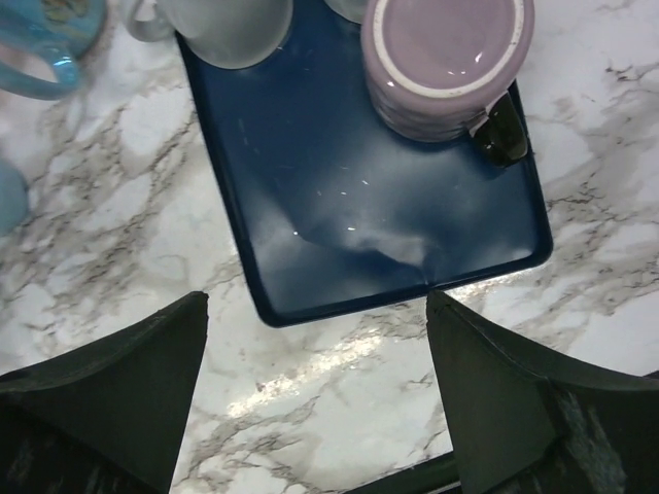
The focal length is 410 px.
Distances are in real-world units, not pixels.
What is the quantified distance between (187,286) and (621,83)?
34.0cm

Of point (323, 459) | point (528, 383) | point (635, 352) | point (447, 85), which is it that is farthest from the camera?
point (323, 459)

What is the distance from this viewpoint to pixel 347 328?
308 millimetres

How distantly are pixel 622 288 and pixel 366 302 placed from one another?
0.582 feet

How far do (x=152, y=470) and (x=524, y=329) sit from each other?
0.262 meters

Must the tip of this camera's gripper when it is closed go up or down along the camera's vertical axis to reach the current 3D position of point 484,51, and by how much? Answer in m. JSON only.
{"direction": "up", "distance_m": 0.114}

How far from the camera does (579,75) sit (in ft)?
0.866

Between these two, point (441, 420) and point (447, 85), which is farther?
point (441, 420)

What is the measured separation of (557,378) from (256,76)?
0.937ft

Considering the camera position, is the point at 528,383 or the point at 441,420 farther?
the point at 441,420

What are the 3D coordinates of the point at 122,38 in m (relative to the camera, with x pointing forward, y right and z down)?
(0.307, -0.162, -0.162)

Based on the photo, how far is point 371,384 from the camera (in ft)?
1.020

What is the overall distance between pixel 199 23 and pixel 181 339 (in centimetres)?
20.3

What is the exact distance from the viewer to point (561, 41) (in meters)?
0.263

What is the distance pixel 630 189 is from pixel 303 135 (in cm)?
22.7

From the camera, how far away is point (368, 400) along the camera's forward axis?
0.313 m

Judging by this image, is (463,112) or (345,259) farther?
(345,259)

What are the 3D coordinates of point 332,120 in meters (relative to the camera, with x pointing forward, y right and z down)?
(0.290, 0.000, -0.092)

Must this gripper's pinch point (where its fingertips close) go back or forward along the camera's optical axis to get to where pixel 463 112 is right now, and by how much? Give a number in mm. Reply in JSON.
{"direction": "forward", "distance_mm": 54}

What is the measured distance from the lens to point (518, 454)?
76 mm

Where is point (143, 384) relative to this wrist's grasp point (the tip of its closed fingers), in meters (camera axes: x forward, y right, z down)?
(-0.050, -0.040, 0.014)

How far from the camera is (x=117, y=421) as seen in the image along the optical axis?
0.285 ft

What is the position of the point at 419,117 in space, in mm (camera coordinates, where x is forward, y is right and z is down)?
(216, 47, -70)

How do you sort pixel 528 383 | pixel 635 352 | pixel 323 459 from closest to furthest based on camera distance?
1. pixel 528 383
2. pixel 635 352
3. pixel 323 459

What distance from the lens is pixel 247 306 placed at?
0.318 metres

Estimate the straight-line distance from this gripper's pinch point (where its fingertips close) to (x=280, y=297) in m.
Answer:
0.165

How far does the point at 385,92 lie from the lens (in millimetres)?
204
